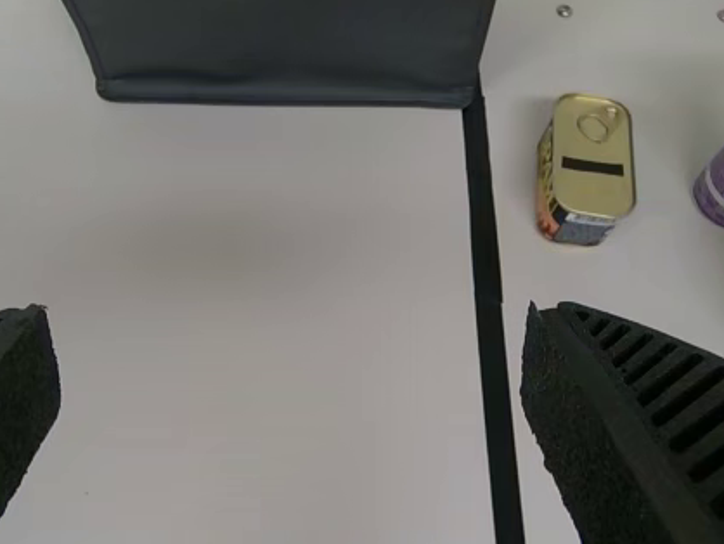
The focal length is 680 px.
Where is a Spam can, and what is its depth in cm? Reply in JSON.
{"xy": [586, 149], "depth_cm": 47.0}
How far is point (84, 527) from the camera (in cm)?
40.3
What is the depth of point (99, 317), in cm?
45.9
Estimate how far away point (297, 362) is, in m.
0.449
